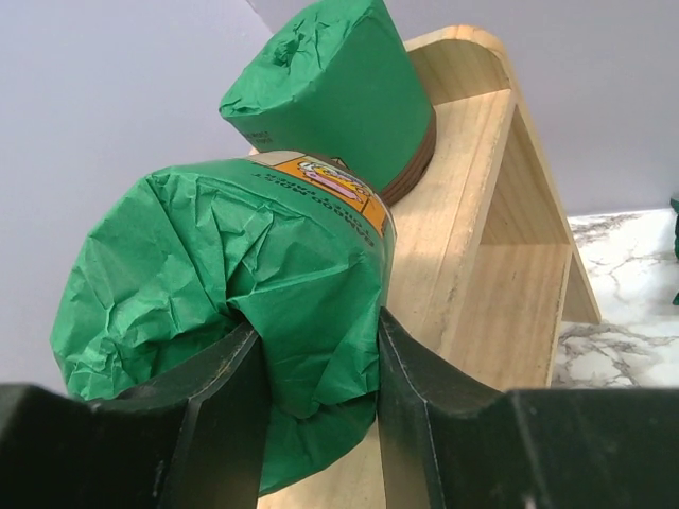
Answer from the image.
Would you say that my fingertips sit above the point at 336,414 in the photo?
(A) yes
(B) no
(A) yes

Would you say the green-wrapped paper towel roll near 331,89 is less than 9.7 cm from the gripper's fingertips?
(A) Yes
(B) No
(B) No

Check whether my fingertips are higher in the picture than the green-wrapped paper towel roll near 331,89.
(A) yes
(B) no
(B) no

